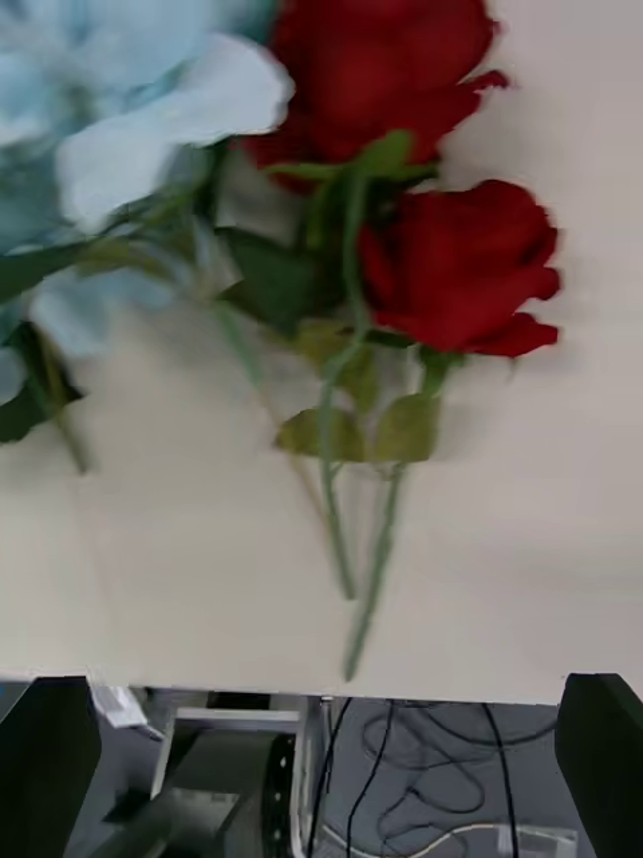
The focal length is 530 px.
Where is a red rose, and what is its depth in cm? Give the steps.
Pixel: (472, 270)
Edges: (364, 277), (545, 266)
Span in the image = sqrt((545 - 364)**2 + (277 - 266)**2) = 181 px
Physical span ~ 6.8 cm
Distance = focal length * physical span / span in the image = 530 * 6.8 / 181 = 19.9 cm
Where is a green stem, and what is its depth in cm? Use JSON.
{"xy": [374, 591], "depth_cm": 33.1}
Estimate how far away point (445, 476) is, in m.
0.291
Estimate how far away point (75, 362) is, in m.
0.300
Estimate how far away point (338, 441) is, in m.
0.273
